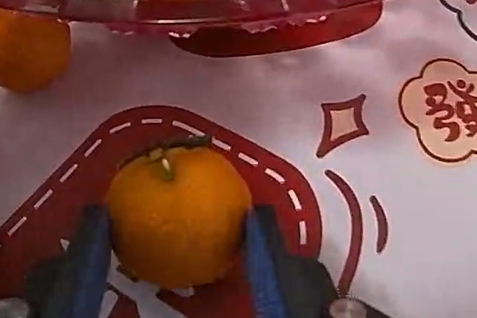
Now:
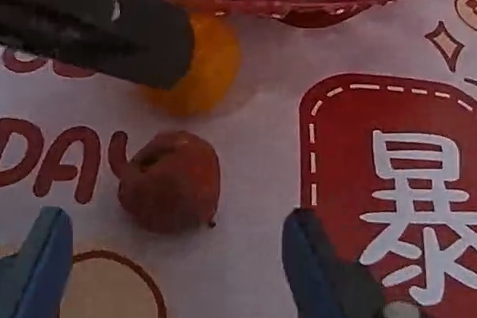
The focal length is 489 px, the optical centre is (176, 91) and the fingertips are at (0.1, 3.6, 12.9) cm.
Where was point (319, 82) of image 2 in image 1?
[144, 106]
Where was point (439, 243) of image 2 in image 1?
[110, 315]
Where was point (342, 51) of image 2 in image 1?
[197, 85]
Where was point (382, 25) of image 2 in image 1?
[280, 75]
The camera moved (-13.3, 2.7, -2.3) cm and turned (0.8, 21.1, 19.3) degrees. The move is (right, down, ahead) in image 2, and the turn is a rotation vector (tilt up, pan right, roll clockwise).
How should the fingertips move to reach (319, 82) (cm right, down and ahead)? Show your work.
In image 1: (144, 106)
Lens distortion: small
Without the rotation = (144, 106) rotated by (-0.8, -21.1, -19.3) degrees = (-38, 158)
Shift in x = -38 − 319 = -357 px
Pixels from centre = -38 − 176 = -214 px
Depth = (focal length × move right − pixels from centre × move ahead) / shift = (489 × (-13.3) − (-214) × (-2.3)) / (-357) = (-6503.7 − 492.2) / (-357) = -6995.9 / (-357) = 19.6 cm
Right of the camera ≈ 5.9 cm
Down from the camera ≈ -0.3 cm
Offset = (right, down, depth) − fingertips = (5.9, -0.3, 19.6) − (0.1, 3.6, 12.9) = (5.8, -3.9, 6.7) cm
Between the fingers? no
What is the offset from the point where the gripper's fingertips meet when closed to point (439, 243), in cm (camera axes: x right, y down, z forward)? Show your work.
In image 1: (110, 315)
Lens distortion: too large to triangulate
Depth by eye ≈ 14.5 cm
Right of the camera ≈ 9.0 cm
Down from the camera ≈ 5.2 cm
Offset = (right, down, depth) − fingertips = (9.0, 5.2, 14.5) − (0.1, 3.6, 12.9) = (8.9, 1.6, 1.6) cm
Between the fingers? no
